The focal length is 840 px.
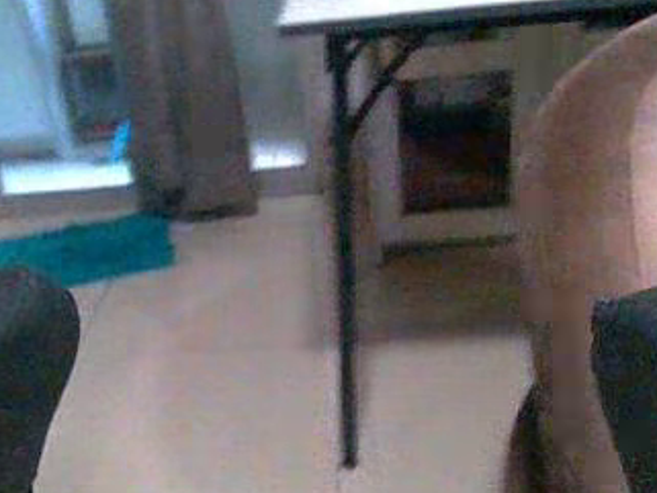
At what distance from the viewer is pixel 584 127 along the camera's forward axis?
727 mm

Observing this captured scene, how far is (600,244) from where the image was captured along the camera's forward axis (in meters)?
0.65

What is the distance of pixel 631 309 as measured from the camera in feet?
0.31

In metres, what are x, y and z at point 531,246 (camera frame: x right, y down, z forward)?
(0.161, 0.000, 0.678)

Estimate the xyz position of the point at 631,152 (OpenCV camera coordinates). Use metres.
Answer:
(0.248, -0.077, 0.704)

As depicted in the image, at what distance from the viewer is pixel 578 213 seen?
0.67 m

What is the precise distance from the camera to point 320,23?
93.8cm

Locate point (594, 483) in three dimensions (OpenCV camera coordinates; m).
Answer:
(0.205, 0.183, 0.656)

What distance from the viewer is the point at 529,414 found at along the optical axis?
2.782ft

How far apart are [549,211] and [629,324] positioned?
23.83 inches

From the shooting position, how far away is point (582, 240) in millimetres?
659

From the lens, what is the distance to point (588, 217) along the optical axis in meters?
0.67

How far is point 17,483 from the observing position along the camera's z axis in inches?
3.06
